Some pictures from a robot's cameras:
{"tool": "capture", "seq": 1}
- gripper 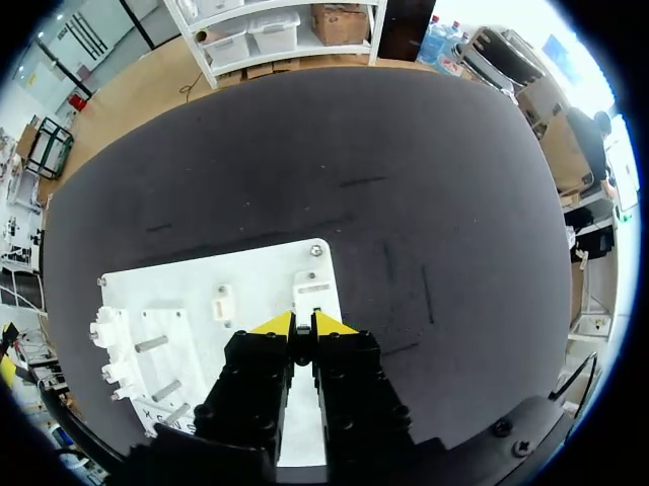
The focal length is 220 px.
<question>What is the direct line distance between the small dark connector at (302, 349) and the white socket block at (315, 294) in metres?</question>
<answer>Roughly 0.058 m.</answer>
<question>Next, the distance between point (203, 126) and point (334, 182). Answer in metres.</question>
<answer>Roughly 0.173 m.</answer>
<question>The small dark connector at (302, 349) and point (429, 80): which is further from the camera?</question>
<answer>Point (429, 80).</answer>
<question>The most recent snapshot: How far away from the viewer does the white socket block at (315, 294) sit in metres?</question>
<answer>Roughly 0.147 m.</answer>
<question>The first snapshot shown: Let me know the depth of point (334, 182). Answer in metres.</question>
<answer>Roughly 0.190 m.</answer>
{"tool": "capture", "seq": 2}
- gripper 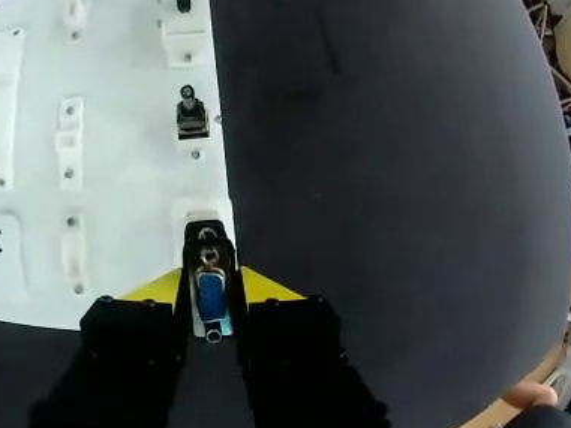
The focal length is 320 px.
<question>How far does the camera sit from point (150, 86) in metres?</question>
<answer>Roughly 0.167 m.</answer>
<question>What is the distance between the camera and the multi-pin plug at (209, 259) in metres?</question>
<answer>Roughly 0.105 m.</answer>
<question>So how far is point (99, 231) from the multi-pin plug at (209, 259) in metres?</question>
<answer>Roughly 0.098 m.</answer>
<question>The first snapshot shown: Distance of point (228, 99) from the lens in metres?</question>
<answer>Roughly 0.214 m.</answer>
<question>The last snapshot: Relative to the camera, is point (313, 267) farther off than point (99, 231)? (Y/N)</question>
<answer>Y.</answer>
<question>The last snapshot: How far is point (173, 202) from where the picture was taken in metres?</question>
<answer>Roughly 0.173 m.</answer>
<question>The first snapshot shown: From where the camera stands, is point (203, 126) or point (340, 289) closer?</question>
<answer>Point (340, 289).</answer>
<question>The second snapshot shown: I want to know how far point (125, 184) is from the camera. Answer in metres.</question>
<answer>Roughly 0.165 m.</answer>
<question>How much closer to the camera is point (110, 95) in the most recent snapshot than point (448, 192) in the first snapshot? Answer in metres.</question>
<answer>0.025 m.</answer>
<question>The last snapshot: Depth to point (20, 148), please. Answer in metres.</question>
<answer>Roughly 0.145 m.</answer>
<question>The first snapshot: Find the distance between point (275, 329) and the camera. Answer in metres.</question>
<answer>Roughly 0.085 m.</answer>
